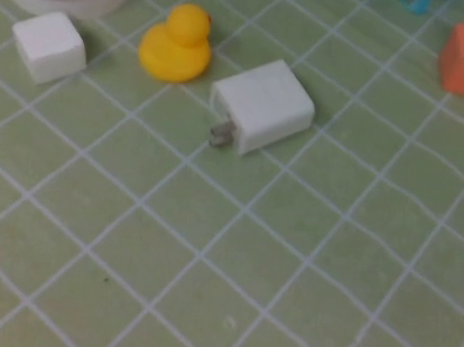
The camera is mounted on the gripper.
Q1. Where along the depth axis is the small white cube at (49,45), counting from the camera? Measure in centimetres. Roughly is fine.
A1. 43 centimetres.

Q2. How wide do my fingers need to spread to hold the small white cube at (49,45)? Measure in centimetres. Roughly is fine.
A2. 4 centimetres.

